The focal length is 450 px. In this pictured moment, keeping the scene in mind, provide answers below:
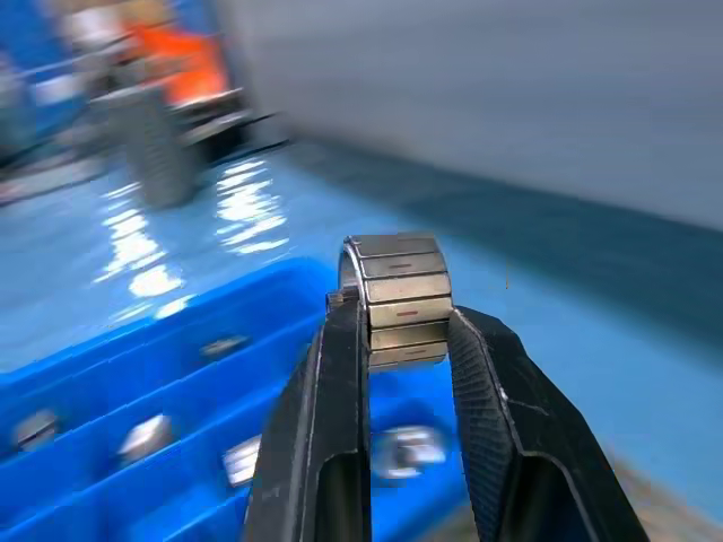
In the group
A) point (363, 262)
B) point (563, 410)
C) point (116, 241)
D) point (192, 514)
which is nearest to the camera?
point (563, 410)

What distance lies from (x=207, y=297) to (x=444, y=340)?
0.786 feet

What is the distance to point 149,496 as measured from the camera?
21.6 centimetres

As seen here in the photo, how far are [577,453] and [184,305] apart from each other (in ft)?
0.929

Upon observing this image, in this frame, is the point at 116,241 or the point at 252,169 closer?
the point at 116,241

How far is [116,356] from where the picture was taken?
28.3 centimetres

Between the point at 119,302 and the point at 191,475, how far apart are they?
28.1cm

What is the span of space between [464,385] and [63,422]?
0.943ft

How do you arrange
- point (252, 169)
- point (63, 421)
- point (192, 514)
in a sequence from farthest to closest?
point (252, 169), point (63, 421), point (192, 514)

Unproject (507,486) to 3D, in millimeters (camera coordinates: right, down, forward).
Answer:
(21, 30, 62)

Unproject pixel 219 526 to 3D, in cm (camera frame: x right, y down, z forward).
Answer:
(-5.6, 10.5, 18.1)

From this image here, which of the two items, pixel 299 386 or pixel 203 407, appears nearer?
pixel 299 386

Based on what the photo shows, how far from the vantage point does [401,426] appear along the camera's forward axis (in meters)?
0.222

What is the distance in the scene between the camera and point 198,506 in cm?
21.1

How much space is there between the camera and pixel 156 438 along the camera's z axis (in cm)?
22.9

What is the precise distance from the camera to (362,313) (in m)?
0.091

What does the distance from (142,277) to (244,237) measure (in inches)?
4.76

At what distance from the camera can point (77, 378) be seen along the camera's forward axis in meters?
0.276

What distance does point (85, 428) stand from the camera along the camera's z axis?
0.792ft

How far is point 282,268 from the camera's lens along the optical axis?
1.072ft

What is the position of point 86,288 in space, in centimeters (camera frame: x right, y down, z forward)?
(-29.7, 1.9, 48.5)

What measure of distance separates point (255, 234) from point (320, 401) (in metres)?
0.489

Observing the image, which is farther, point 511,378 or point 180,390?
point 180,390
